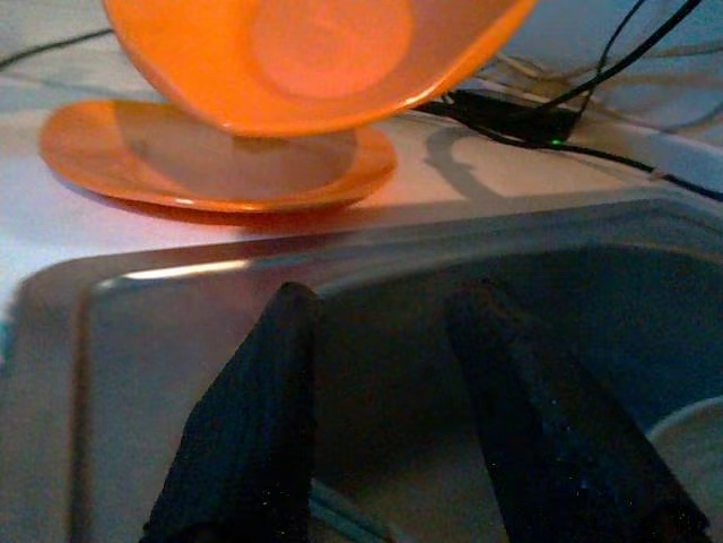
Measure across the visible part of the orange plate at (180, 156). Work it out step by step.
Actual size ~ 20.1 cm
Opposite edges: (41, 140), (387, 180)
Apparent size = sqrt((387 - 41)**2 + (180 - 140)**2) = 348 px
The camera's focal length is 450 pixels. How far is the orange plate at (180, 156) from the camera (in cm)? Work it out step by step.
Depth = focal length * actual size / apparent size = 450 * 20.1 / 348 = 26.0 cm
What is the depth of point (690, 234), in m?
0.299
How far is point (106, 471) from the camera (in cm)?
10.6
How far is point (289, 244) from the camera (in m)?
0.213
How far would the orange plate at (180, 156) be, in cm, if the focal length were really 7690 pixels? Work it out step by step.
Depth = focal length * actual size / apparent size = 7690 * 20.1 / 348 = 444.2 cm
